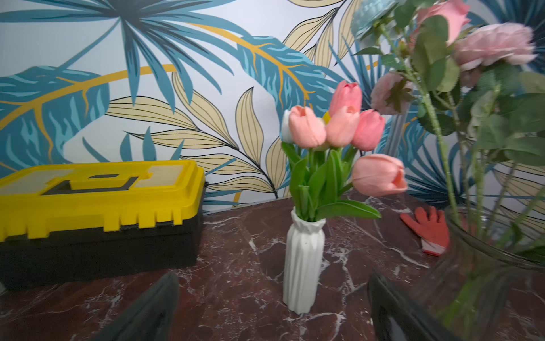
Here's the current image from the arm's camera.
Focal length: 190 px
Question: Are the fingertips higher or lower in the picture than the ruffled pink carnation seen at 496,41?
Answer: Lower

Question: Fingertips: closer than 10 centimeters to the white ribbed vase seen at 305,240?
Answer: No

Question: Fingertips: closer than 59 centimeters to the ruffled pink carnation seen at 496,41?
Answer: Yes

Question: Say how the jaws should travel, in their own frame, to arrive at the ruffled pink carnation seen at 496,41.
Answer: 27.0 centimeters right, 11.3 centimeters up, 20.6 centimeters forward

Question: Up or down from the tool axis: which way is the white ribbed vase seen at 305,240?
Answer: Down

